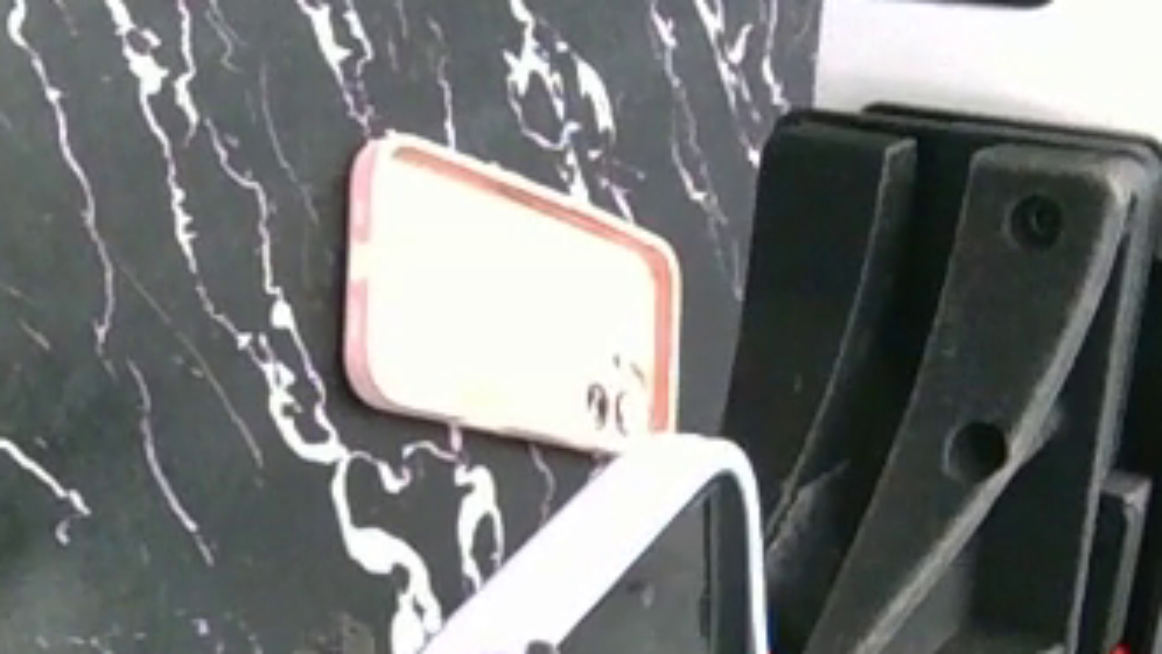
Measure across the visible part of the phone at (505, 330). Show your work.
Actual size ≈ 7.8 cm
Opposite edges: (486, 428), (534, 188)
Size in pixels = √((534 − 486)² + (428 − 188)²) = 245 px
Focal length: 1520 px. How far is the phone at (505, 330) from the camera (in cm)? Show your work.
Distance = focal length × actual size / size in pixels = 1520 × 7.8 / 245 = 48.4 cm
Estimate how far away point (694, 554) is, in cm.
18.2
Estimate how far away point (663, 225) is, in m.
0.537
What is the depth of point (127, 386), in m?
0.353
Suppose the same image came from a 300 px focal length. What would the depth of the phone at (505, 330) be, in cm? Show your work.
Distance = focal length × actual size / size in pixels = 300 × 7.8 / 245 = 9.6 cm
